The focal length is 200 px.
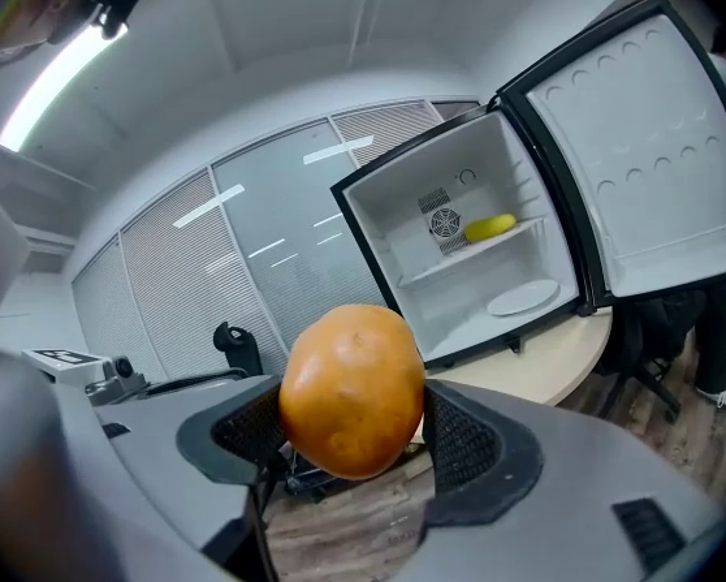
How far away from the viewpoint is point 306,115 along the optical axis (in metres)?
1.340

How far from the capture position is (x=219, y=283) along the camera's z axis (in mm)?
1228

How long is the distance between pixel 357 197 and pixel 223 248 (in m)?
1.310

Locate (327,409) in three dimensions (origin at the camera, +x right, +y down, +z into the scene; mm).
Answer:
(-13, 43, 64)

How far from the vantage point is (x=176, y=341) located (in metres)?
1.149

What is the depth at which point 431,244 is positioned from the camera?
54.9cm

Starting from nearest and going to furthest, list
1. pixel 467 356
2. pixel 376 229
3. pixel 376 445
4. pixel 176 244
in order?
pixel 376 445, pixel 467 356, pixel 376 229, pixel 176 244

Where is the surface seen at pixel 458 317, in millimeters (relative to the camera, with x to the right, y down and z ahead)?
(260, 71, 506)

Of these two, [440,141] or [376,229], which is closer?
[440,141]

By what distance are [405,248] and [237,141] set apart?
69.85 inches

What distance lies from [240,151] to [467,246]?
1.811m

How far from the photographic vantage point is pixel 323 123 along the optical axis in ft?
4.523

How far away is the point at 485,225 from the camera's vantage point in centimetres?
42.7

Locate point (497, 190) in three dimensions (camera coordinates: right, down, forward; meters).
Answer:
(0.361, -0.264, 0.435)

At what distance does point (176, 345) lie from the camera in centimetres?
114.8

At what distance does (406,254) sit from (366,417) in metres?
0.546

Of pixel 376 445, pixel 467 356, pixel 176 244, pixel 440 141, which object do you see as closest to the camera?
pixel 376 445

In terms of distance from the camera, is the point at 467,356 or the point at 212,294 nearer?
the point at 467,356

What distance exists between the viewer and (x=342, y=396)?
0.212ft

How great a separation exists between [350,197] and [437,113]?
7.007ft

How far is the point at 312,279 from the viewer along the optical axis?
4.417ft

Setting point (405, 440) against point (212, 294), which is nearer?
point (405, 440)

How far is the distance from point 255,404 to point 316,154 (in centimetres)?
176.9
